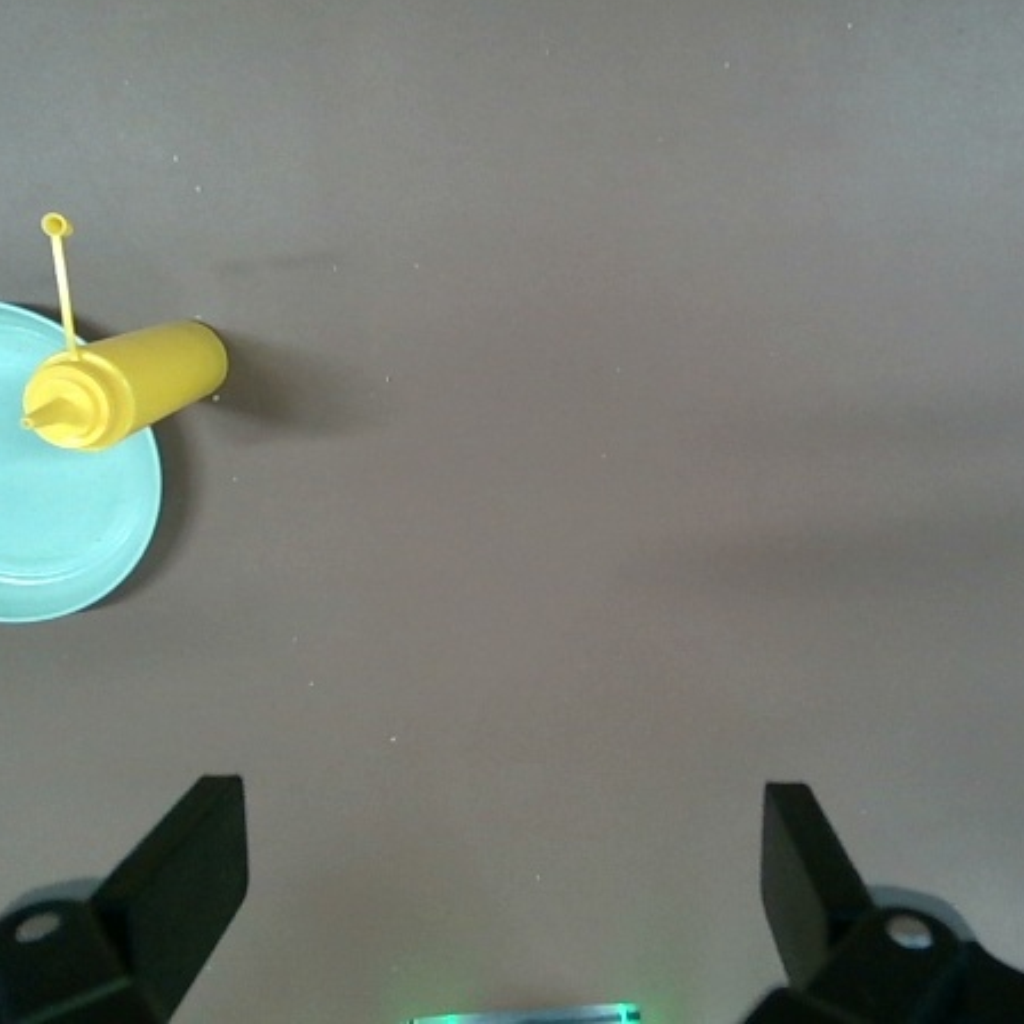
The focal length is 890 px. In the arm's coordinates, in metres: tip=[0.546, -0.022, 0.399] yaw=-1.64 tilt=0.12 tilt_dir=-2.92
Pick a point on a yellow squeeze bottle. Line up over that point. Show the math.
Yellow squeeze bottle: at (94, 394)
Spot straight below the gripper: (523, 430)
Gap right in the image ≈ -0.189 m
Gap up in the image ≈ 0.046 m
Image right, in the arm's axes = (cos(yaw), sin(yaw)) = (cos(-1.64), sin(-1.64)) = (-0.069, -0.998)
Image up, in the arm's axes = (-sin(yaw), cos(yaw)) = (0.998, -0.069)
Move = gap right * image right + gap up * image up = -0.189 * (-0.069, -0.998) + 0.046 * (0.998, -0.069) = (0.059, 0.185) m
Target = tip + move = (0.546, -0.022) + (0.059, 0.185) = (0.605, 0.163) m
Distance to move = sqrt(0.059^2 + 0.185^2) = 0.194 m
Lined up to begin with (within 0.02 m)? 0.194 >= 0.02, so no
